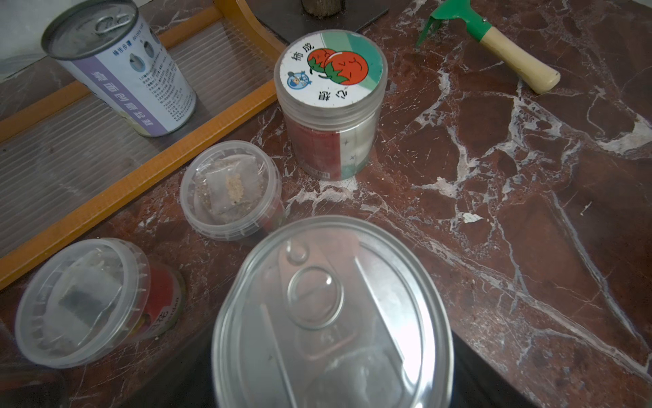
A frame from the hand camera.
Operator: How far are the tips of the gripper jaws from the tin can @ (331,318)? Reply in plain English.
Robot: The separation between the fingertips and the tin can @ (331,318) measures 2.3 cm.
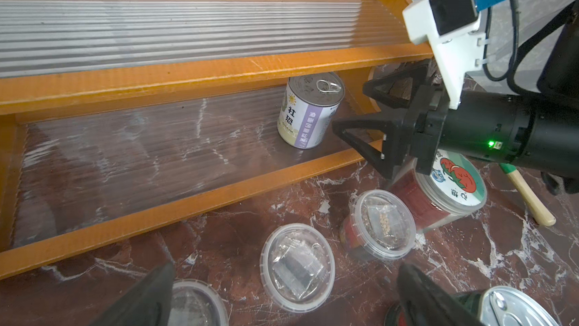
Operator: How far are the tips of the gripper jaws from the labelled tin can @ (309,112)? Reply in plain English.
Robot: The separation between the fingertips and the labelled tin can @ (309,112) measures 21.1 cm.
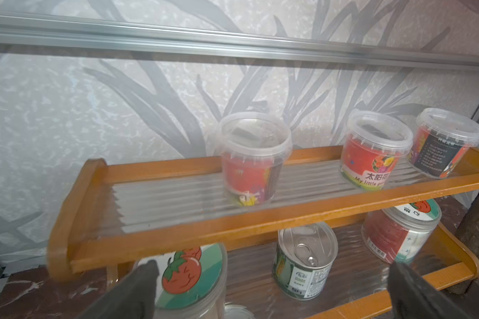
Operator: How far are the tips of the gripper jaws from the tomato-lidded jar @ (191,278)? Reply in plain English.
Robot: The separation between the fingertips and the tomato-lidded jar @ (191,278) measures 15.0 cm.
